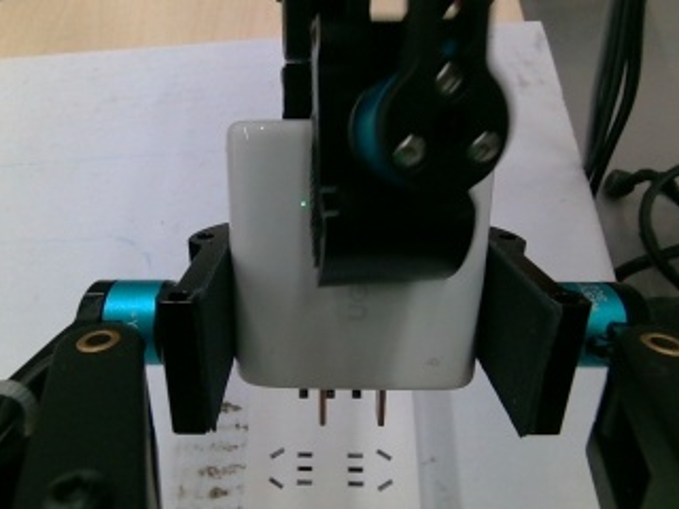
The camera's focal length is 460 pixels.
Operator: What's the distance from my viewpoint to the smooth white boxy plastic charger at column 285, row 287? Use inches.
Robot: 3.6 inches
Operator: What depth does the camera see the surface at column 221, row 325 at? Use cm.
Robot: 8.7 centimetres
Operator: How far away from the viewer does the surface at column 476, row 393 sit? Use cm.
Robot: 27.0 centimetres
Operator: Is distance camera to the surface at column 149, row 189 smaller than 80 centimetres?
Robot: Yes
